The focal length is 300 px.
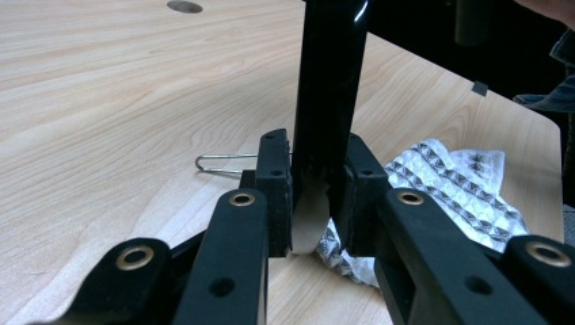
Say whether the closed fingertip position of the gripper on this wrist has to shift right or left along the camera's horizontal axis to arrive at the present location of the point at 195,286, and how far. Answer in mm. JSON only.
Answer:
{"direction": "left", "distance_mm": 20}

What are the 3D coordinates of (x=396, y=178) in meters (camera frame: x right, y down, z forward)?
(0.082, 0.011, 0.221)

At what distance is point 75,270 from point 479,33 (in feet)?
1.029

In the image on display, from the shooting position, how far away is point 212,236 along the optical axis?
0.205ft

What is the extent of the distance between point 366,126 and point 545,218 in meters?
0.179

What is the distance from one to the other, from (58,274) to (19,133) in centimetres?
11.7

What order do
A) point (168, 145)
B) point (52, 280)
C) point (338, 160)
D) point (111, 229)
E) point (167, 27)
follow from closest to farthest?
point (338, 160)
point (52, 280)
point (111, 229)
point (168, 145)
point (167, 27)

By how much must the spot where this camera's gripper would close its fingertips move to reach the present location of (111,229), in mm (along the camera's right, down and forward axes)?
(-105, 43, 60)

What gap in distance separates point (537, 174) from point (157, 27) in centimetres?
46.7

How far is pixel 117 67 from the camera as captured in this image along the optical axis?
0.282 metres

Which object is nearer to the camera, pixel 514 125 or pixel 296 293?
pixel 296 293

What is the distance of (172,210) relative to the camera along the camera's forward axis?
18.5 cm

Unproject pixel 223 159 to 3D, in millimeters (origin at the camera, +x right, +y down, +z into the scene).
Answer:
(-49, -3, 226)

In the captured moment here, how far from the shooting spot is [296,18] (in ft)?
1.625

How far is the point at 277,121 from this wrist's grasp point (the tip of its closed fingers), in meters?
0.173

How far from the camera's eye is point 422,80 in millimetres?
425

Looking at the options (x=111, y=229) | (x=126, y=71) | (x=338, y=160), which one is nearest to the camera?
(x=338, y=160)

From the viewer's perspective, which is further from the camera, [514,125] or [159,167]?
[514,125]

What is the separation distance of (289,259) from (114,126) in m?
0.167

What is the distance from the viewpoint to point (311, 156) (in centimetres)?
8.6

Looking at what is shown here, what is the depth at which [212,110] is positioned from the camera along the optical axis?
267 mm

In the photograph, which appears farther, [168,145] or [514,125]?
[514,125]

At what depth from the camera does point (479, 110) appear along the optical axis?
39.7 cm

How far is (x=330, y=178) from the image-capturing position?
8.9cm

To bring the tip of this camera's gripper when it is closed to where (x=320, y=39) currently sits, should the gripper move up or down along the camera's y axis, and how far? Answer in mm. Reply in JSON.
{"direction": "up", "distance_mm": 26}

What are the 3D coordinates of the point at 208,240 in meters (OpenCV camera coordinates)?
(-0.017, 0.016, 0.061)

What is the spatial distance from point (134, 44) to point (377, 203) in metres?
0.338
